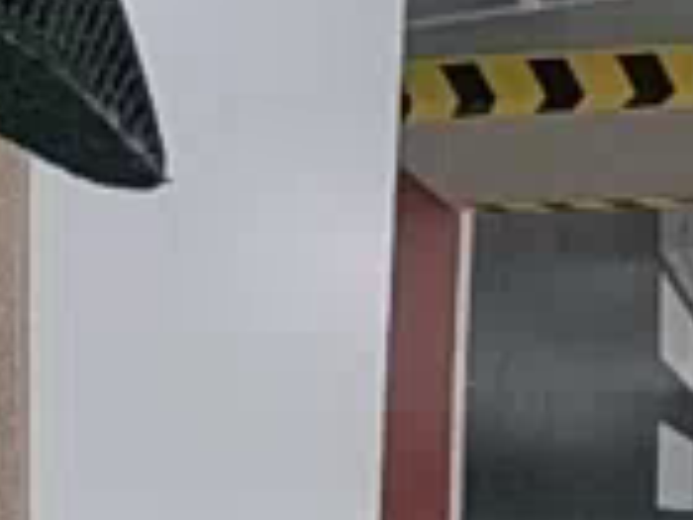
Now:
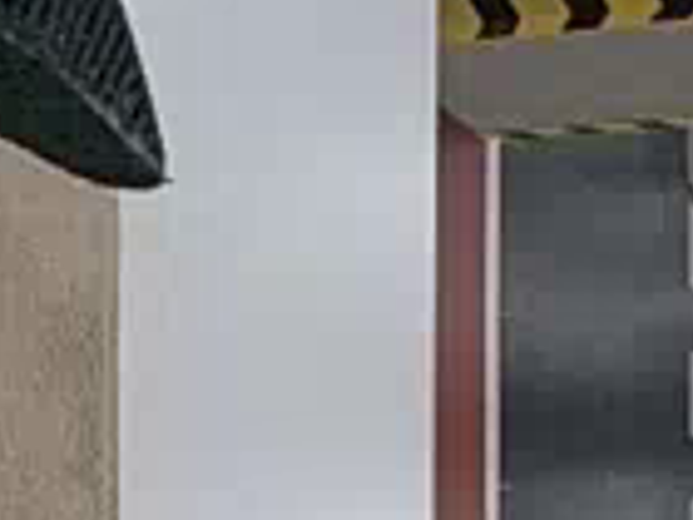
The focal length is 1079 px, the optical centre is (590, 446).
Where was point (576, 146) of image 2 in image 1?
[549, 219]
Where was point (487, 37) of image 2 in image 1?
[463, 115]
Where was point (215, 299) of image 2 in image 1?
[150, 419]
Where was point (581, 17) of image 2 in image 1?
[556, 99]
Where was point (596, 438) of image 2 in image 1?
[561, 507]
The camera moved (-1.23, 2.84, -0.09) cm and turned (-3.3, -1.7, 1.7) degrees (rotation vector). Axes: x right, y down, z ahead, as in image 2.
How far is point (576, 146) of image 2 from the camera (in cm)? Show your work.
In image 1: (549, 219)
Lens distortion: small
Without the rotation = (549, 219) rotated by (3.3, 1.7, -1.7) degrees = (573, 154)
Parallax in y = 154 − 146 = 8 px, too small to triangulate
Depth by eye ≈ 425.6 cm
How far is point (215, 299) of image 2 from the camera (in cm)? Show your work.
In image 1: (150, 419)
Lens distortion: small
Without the rotation = (150, 419) rotated by (3.3, 1.7, -1.7) degrees = (184, 370)
Parallax in y = 370 − 299 = 71 px
Pixels from centre = 370 − 446 = -76 px
Depth = (focal length × move down − pixels from centre × move ahead) / parallax = (1079 × 2.84 − (-76) × (-0.09)) / 71 = (3064.36 − 6.84) / 71 = 3057.52 / 71 = 43.1 cm
